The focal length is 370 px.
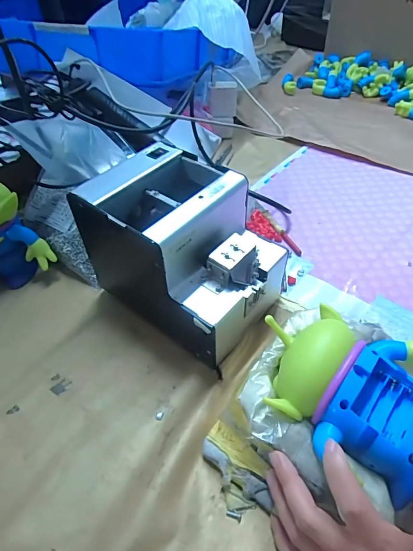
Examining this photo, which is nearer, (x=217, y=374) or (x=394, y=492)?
(x=394, y=492)

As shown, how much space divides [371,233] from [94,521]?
1.511 ft

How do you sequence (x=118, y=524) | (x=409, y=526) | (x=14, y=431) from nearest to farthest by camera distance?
(x=409, y=526) → (x=118, y=524) → (x=14, y=431)

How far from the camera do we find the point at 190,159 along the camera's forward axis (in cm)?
39.7

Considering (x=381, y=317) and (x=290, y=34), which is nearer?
(x=381, y=317)

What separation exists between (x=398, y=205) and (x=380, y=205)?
0.03 m

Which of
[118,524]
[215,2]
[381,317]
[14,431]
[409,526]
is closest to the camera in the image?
[409,526]

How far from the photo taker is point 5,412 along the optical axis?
0.36 meters

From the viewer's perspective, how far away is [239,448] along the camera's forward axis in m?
0.31

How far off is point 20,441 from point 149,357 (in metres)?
0.14

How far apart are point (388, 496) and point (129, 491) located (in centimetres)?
19.6

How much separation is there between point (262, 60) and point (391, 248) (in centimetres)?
75.7

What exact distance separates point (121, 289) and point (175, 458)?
0.21 meters

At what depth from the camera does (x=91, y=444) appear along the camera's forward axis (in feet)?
1.09

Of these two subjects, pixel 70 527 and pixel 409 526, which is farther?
pixel 70 527

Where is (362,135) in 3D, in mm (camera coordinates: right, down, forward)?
(299, -269, 702)

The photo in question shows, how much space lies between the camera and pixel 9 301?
0.47 m

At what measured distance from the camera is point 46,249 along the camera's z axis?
1.540 feet

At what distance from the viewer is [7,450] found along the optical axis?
0.33 metres

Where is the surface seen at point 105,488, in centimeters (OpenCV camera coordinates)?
(-8.4, 17.6, 30.2)

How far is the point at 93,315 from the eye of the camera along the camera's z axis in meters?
0.43

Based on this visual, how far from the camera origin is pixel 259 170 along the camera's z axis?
639mm

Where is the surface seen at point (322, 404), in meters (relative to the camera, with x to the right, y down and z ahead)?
(0.089, 0.099, 0.281)
